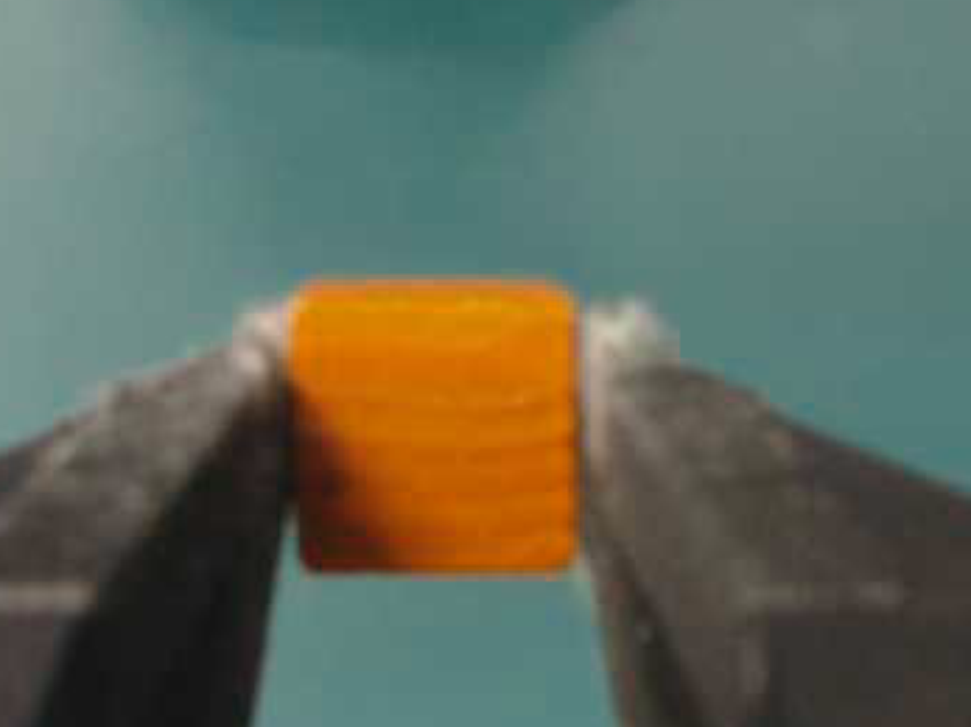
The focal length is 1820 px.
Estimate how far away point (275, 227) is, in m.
0.304
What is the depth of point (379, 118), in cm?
31.7
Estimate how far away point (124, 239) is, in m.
0.300
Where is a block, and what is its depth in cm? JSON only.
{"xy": [435, 423], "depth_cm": 14.7}
